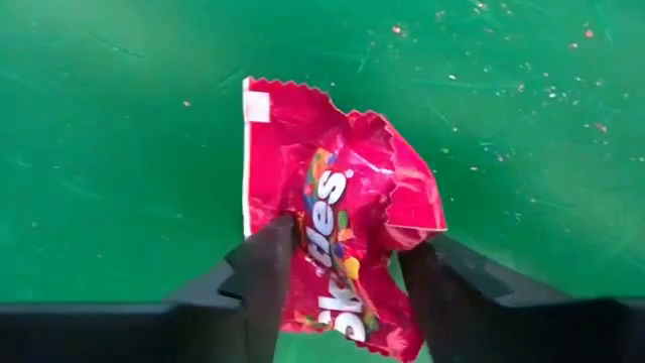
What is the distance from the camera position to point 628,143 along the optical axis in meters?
0.10

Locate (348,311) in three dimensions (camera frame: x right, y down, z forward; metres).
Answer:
(0.008, 0.038, 0.095)

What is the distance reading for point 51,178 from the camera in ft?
0.32

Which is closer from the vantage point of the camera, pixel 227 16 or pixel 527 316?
pixel 527 316

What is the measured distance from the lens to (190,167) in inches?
3.86

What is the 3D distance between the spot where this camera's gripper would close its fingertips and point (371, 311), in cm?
2.6

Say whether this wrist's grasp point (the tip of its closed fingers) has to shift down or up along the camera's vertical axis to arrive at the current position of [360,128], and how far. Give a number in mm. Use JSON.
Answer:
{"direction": "up", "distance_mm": 32}

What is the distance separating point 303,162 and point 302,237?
22mm

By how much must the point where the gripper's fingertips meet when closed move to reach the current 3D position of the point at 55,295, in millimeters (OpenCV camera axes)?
(-100, 21, 0)

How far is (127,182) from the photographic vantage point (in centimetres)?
9.9

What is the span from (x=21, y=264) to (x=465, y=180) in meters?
0.14

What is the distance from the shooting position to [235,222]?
0.336 feet

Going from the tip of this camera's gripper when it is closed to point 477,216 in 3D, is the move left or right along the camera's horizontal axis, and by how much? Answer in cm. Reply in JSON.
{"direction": "right", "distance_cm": 3.8}

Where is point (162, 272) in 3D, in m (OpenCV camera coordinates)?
(-0.052, 0.030, 0.107)

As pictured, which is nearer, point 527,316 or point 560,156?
point 527,316

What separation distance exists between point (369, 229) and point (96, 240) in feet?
0.29

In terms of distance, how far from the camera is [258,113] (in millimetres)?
92

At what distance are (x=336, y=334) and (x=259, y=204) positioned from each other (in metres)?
0.05

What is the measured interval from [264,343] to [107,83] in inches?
3.22

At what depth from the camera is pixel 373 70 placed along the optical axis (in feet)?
0.30

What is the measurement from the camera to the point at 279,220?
0.329ft

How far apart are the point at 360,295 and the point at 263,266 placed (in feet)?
0.10

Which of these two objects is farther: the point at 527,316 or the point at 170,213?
the point at 170,213

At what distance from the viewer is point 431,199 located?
7.9 cm

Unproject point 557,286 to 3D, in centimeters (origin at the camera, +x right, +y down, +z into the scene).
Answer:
(7.9, 3.6, 10.9)
